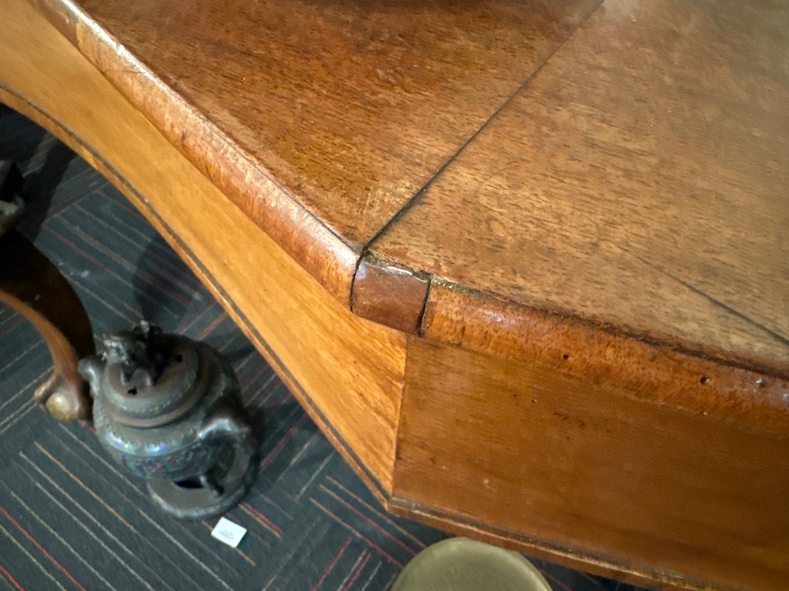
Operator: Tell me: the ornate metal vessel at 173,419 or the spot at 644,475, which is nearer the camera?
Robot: spot at 644,475
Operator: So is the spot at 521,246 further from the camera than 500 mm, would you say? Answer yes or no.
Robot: Yes.
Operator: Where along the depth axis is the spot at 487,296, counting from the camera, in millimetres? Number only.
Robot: 643
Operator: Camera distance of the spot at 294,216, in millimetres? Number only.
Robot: 678
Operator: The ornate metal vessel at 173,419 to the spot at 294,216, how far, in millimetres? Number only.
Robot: 585
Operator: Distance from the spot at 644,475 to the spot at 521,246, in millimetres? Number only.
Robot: 255
